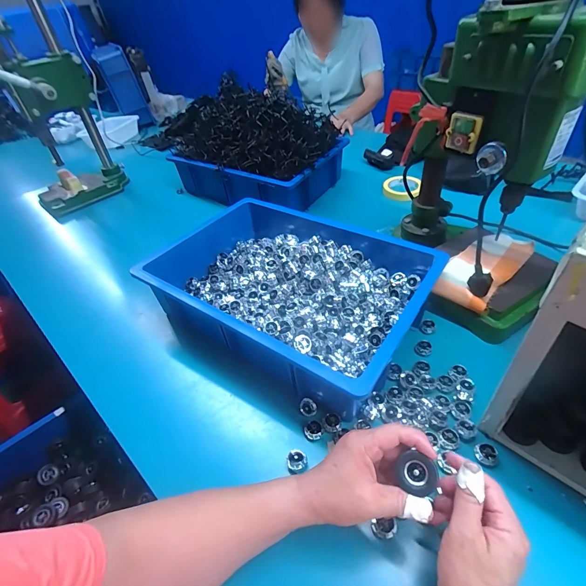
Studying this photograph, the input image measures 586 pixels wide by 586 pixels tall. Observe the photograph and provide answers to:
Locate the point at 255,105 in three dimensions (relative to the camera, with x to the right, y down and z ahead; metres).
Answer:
(-0.099, -0.488, 0.870)

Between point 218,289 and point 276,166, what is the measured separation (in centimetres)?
36.1

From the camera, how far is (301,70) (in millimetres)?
1480

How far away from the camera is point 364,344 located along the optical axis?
504mm

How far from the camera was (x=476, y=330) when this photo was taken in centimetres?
53.2

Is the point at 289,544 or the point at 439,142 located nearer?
the point at 289,544

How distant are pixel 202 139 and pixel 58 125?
1.836 m

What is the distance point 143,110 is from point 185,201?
118.1 centimetres

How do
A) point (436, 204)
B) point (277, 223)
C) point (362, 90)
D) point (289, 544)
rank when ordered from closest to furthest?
point (289, 544) → point (436, 204) → point (277, 223) → point (362, 90)

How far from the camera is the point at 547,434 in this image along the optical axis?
1.283 ft

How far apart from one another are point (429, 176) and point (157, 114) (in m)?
1.869

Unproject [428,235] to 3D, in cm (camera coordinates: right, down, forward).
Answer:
(26.8, -11.3, 65.7)

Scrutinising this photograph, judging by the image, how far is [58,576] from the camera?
250 mm

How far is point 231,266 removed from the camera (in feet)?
2.189

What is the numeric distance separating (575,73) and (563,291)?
0.929ft

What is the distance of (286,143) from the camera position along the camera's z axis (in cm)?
82.5

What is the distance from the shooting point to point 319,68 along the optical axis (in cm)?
147.8

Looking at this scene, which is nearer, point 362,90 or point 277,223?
point 277,223

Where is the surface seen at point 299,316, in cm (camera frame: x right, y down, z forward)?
(1.0, 3.7, 52.4)

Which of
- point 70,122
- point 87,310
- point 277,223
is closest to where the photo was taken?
point 277,223

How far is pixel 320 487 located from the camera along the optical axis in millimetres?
310

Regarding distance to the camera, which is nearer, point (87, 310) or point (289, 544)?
point (289, 544)

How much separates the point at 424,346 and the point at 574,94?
1.191ft
